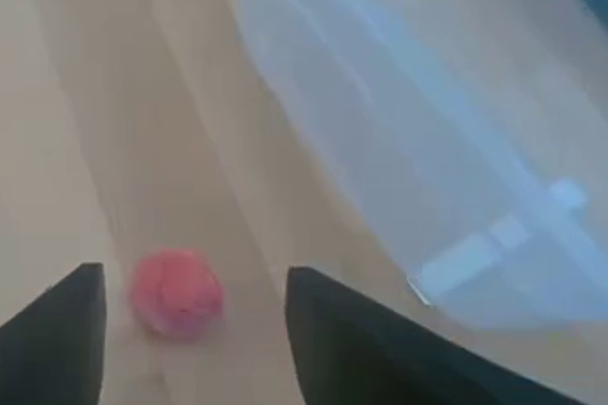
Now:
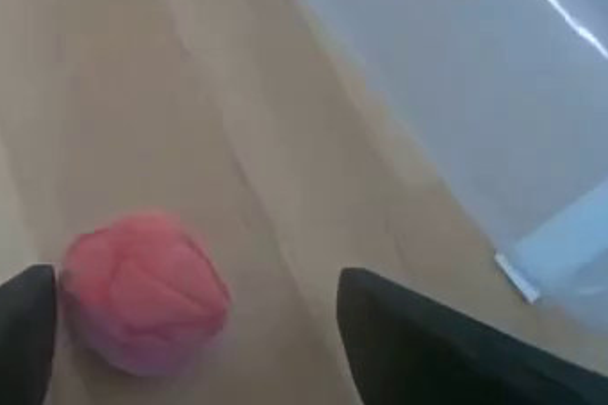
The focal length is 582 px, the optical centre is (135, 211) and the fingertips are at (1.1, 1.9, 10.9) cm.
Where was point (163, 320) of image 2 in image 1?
[191, 305]
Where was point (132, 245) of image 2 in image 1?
[172, 267]
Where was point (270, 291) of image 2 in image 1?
[256, 293]
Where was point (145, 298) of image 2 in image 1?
[179, 296]
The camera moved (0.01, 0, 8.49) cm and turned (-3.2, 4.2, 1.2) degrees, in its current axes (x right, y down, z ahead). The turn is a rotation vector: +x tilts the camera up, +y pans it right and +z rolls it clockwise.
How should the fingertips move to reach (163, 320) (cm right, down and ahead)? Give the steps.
Same point in image 1: (191, 305)
Lens distortion: small
Without the rotation = (191, 305) rotated by (3.2, -4.2, -1.2) degrees = (149, 271)
Shift in y = 271 − 320 = -49 px
Pixels from centre = 271 − 211 = 60 px
Depth = (focal length × move down − pixels from centre × move ahead) ÷ shift = (582 × 0 − 60 × 8.49) ÷ (-49) = (0 − 509.4) ÷ (-49) = -509.4 ÷ (-49) = 10.4 cm
Right of the camera = (x − centre x) × depth ÷ focal length = (163 − 135) × 10.4 ÷ 582 = 0.5 cm
Down from the camera = (y − centre y) × depth ÷ focal length = (320 − 211) × 10.4 ÷ 582 = 1.9 cm
Offset = (right, down, depth) − fingertips = (0.5, 1.9, 10.4) − (1.1, 1.9, 10.9) = (-0.6, 0.0, -0.5) cm
Would the fingertips close on that exact spot? yes
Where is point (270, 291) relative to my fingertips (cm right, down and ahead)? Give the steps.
Same point in image 1: (256, 293)
Lens distortion: small
Without the rotation = (256, 293) rotated by (3.2, -4.2, -1.2) degrees = (213, 257)
Shift in x = 213 − 270 = -57 px
Pixels from centre = 213 − 135 = 78 px
Depth = (focal length × move right − pixels from centre × move ahead) ÷ shift = (582 × 0.01 − 78 × 8.49) ÷ (-57) = (5.82 − 662.22) ÷ (-57) = -656.4 ÷ (-57) = 11.5 cm
Right of the camera = (x − centre x) × depth ÷ focal length = (270 − 135) × 11.5 ÷ 582 = 2.7 cm
Down from the camera = (y − centre y) × depth ÷ focal length = (291 − 211) × 11.5 ÷ 582 = 1.6 cm
Offset = (right, down, depth) − fingertips = (2.7, 1.6, 11.5) − (1.1, 1.9, 10.9) = (1.6, -0.3, 0.6) cm
Would the fingertips close on that exact spot? maybe
